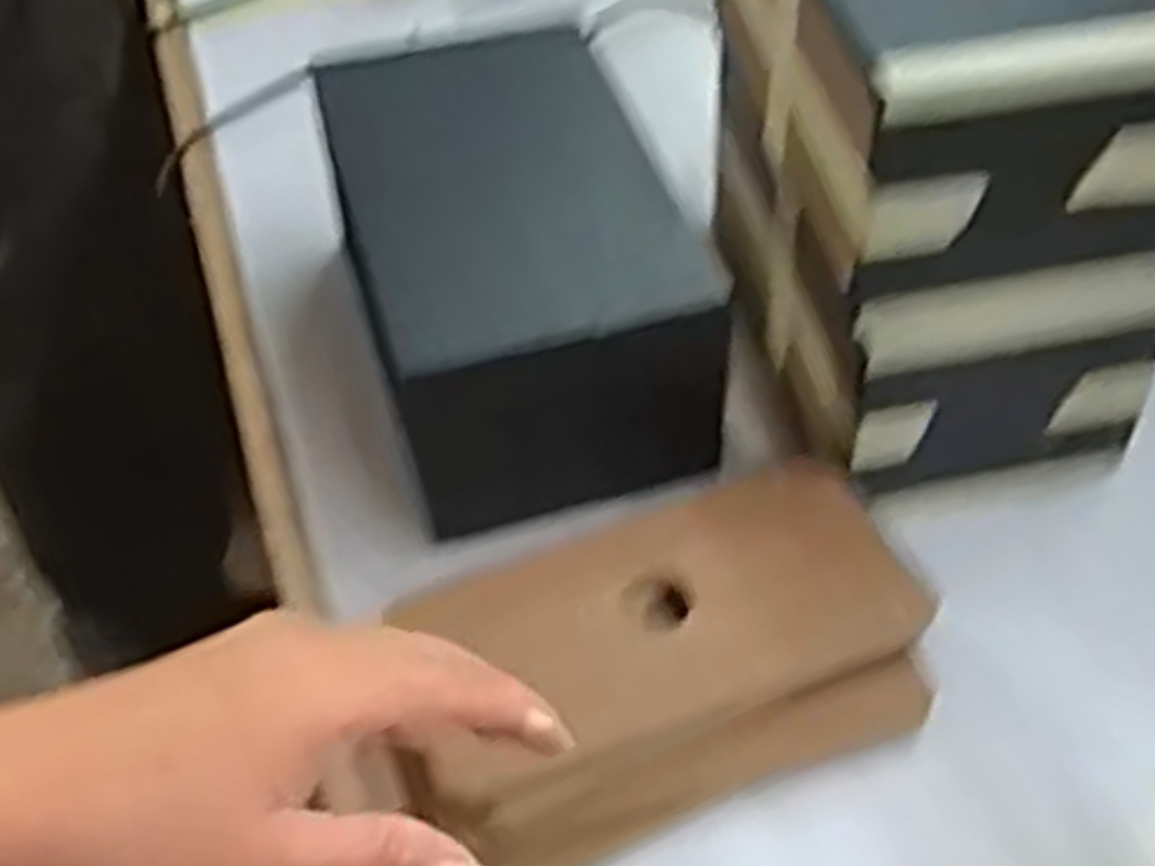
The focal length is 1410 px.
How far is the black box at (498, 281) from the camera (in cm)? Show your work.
Edge pixels: (481, 35), (604, 504)
Actual span ≈ 22.1 cm
Apparent span = √((604 − 481)² + (504 − 35)²) = 485 px
Distance from the camera = focal length × actual span / apparent span = 1410 × 22.1 / 485 = 64.2 cm
